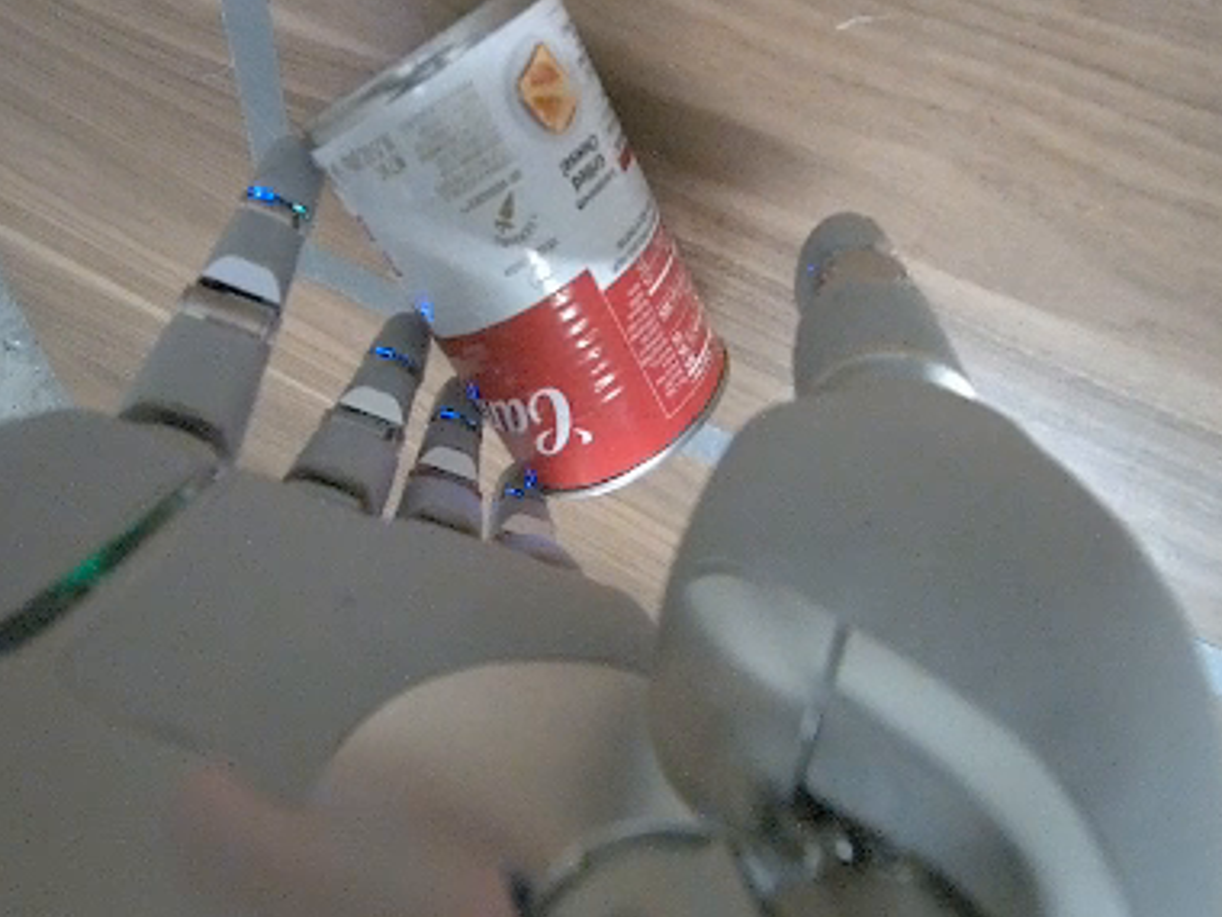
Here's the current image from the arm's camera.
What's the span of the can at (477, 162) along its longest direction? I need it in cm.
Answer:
approximately 10.1 cm
